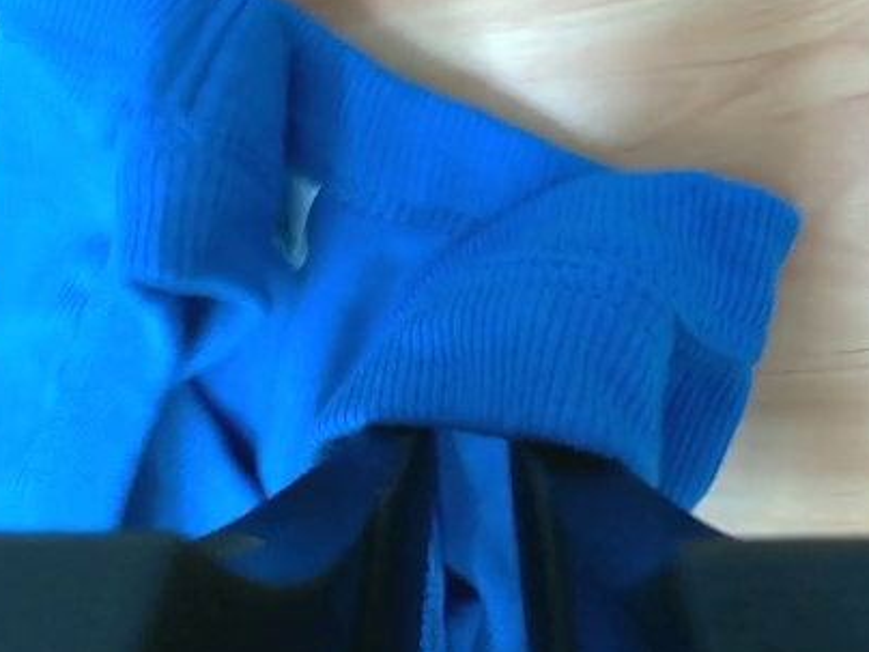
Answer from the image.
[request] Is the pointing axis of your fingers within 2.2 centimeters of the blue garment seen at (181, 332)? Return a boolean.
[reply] false
